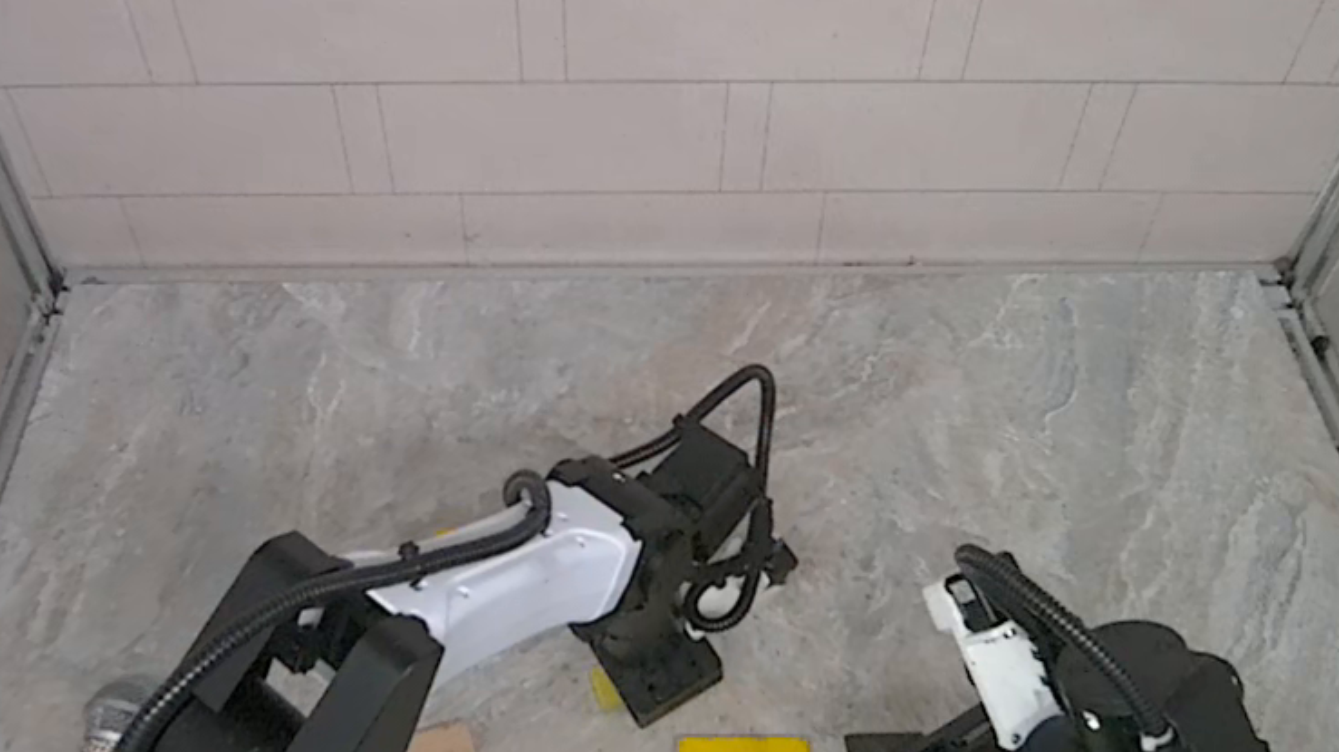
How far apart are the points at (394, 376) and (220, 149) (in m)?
0.249
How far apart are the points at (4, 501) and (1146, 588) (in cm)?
90.1
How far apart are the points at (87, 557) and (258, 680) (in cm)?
52.7
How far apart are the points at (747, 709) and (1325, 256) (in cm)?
71.3
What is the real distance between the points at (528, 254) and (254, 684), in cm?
73.5
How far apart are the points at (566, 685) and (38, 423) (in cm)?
51.2
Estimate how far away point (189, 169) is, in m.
1.149
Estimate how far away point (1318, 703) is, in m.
0.963
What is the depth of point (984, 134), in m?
1.169
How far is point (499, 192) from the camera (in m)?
1.198
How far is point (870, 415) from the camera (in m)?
1.128
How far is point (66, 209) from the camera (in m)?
1.201
